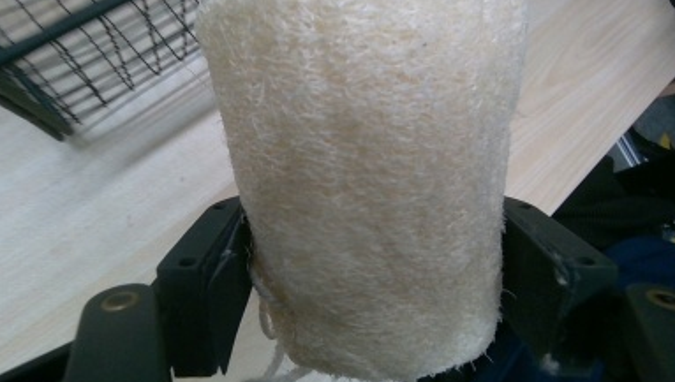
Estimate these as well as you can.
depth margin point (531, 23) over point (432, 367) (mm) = 208
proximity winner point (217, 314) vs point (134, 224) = point (217, 314)
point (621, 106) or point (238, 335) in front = point (238, 335)
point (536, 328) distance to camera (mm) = 74
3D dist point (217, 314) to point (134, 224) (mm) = 124
